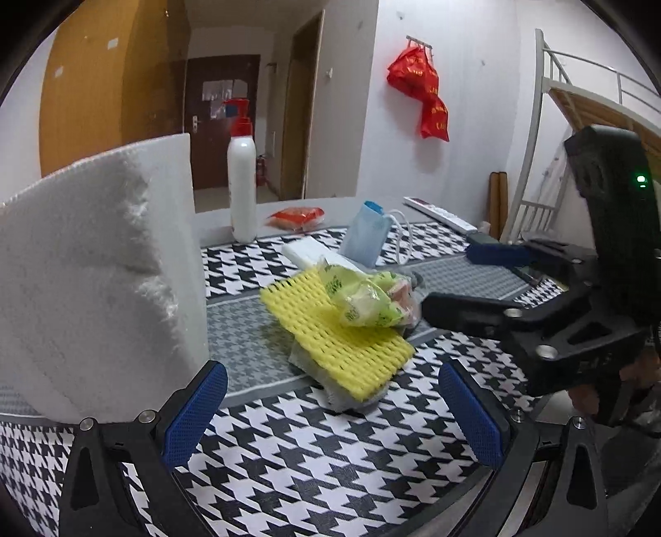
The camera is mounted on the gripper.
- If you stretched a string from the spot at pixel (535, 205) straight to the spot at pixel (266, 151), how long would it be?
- 329.9 cm
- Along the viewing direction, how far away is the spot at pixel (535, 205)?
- 114.1 cm
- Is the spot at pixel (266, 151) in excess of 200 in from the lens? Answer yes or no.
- No
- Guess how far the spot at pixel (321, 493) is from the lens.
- 11.1 cm
